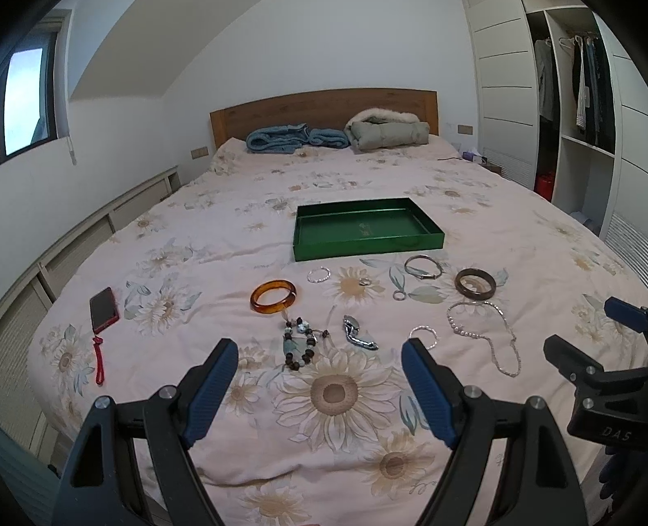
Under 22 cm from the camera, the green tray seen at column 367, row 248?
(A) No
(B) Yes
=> (A)
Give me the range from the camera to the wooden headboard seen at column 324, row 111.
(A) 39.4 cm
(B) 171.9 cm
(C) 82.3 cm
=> (B)
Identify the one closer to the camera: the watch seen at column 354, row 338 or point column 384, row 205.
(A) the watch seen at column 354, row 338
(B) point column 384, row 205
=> (A)
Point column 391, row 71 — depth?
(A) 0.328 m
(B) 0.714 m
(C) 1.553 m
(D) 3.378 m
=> (C)
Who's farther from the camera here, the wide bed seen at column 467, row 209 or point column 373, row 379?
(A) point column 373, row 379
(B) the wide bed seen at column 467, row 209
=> (B)
